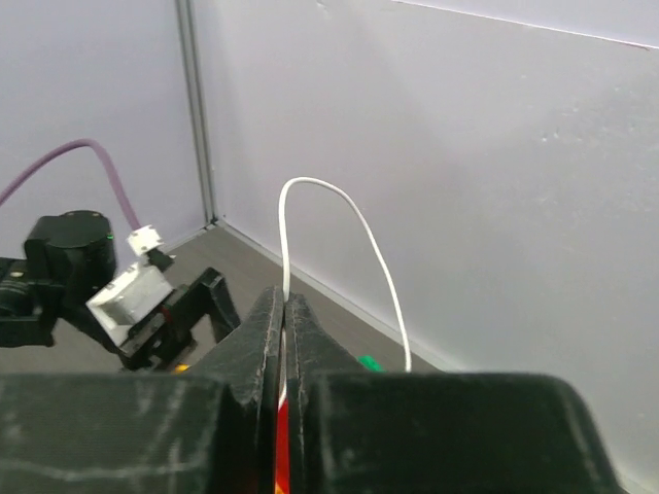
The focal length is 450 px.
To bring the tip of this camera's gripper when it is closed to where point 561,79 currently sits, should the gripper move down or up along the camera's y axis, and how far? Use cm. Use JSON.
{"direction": "up", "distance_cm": 21.2}

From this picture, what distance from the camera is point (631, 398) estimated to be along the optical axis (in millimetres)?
667

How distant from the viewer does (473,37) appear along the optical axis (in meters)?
0.58

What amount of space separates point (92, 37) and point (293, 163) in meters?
0.45

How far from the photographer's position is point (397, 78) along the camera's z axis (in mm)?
676

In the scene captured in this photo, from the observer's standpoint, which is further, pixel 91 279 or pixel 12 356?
pixel 12 356

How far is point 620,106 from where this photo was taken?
514 mm

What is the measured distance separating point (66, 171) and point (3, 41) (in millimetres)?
255

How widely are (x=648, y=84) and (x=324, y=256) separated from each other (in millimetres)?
632

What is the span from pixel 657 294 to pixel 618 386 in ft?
0.56

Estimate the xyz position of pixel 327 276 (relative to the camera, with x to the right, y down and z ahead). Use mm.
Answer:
(-6, 66, 1012)

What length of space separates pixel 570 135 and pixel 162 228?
920 mm

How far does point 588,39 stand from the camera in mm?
506

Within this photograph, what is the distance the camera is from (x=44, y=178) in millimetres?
841

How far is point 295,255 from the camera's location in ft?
3.47

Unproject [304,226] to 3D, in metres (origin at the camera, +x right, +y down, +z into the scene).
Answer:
(-0.058, -0.044, 0.985)

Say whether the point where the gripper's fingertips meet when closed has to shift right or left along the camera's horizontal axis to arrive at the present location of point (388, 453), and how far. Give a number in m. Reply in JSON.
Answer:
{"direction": "right", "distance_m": 0.020}

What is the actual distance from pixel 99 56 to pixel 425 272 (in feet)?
2.45

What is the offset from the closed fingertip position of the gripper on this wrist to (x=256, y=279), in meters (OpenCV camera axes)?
(-0.153, 0.057, 0.863)

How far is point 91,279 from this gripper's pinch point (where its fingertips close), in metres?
0.30

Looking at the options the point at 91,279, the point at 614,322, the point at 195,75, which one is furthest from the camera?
the point at 195,75

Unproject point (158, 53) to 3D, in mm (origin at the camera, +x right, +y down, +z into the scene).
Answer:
(-366, -413, 917)

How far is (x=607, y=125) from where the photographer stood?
53.1 cm

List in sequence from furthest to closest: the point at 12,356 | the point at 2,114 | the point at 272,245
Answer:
the point at 272,245 → the point at 12,356 → the point at 2,114

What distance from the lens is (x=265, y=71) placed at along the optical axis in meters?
0.85

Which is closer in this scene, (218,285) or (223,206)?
(218,285)
